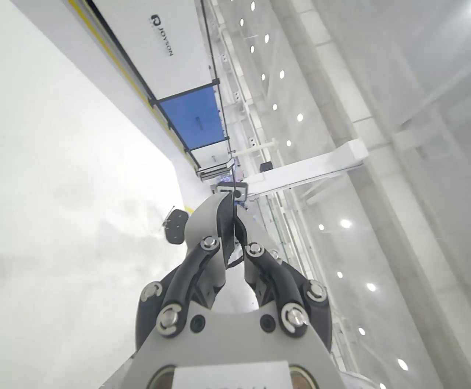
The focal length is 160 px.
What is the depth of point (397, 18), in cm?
216.1
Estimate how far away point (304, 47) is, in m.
3.351
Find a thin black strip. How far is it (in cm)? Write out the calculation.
Location: (215, 81)
Endpoints: (159, 102), (219, 80)
Span in the image = sqrt((219 - 159)**2 + (102 - 80)**2) = 64 px
Actual span ~ 76.9 cm
Distance from the camera = focal length * actual span / span in the image = 160 * 76.9 / 64 = 192.2 cm
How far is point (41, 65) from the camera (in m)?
0.262
